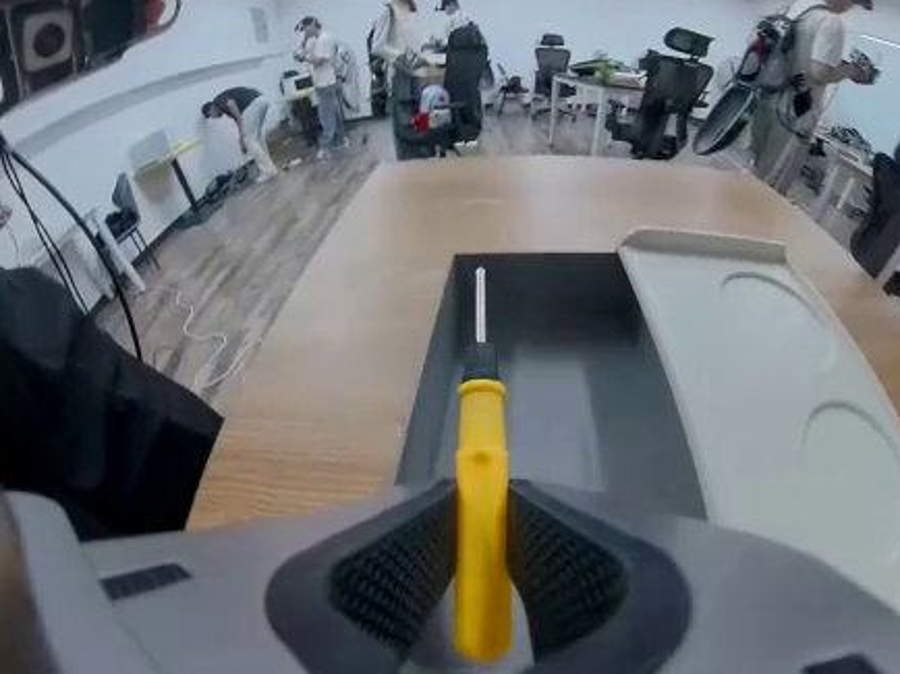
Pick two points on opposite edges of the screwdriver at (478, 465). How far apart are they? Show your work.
Actual span ≈ 2.0 cm
Opposite edges: (455, 465), (509, 465)
Apparent span = 509 - 455 = 54 px
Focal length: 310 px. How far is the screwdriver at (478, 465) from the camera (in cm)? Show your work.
Distance from the camera = focal length · actual span / apparent span = 310 · 2.0 / 54 = 11.5 cm
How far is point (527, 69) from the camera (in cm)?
385.6
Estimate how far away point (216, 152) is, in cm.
268.6
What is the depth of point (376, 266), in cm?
32.4
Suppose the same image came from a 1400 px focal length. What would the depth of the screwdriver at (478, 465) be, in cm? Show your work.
Distance from the camera = focal length · actual span / apparent span = 1400 · 2.0 / 54 = 51.9 cm
